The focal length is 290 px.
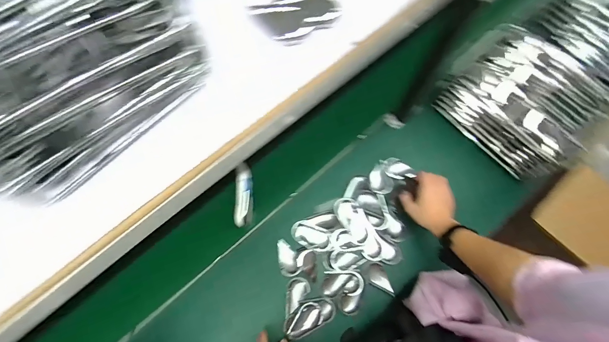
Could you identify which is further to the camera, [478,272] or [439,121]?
[439,121]

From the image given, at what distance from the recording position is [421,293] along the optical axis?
57.0 centimetres

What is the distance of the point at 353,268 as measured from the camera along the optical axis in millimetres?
702

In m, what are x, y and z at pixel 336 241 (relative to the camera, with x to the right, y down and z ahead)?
(0.078, 0.173, 0.720)

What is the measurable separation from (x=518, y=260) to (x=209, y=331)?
0.697 metres

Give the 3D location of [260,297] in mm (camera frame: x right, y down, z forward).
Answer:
(-119, 345, 801)

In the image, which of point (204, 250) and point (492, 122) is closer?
point (492, 122)

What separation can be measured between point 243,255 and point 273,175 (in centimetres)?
24.5

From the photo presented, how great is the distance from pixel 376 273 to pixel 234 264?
387 mm

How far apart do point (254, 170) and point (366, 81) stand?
0.377 m

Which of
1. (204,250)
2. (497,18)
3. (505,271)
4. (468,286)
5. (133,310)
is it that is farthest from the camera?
(497,18)

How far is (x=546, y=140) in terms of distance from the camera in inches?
26.14

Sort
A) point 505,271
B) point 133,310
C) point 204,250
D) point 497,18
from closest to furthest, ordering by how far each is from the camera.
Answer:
point 505,271, point 133,310, point 204,250, point 497,18

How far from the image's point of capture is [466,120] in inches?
30.94

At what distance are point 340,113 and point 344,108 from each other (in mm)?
17

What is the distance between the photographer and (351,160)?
106.2 centimetres

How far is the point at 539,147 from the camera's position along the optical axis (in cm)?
68.1

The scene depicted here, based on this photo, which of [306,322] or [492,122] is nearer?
[306,322]

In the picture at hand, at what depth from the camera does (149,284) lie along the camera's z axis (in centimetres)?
72.4

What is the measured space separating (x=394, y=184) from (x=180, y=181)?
585 millimetres

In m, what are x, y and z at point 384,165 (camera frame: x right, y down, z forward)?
(0.210, -0.013, 0.777)

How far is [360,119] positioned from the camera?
78.5cm

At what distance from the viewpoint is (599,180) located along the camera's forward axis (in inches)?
28.70
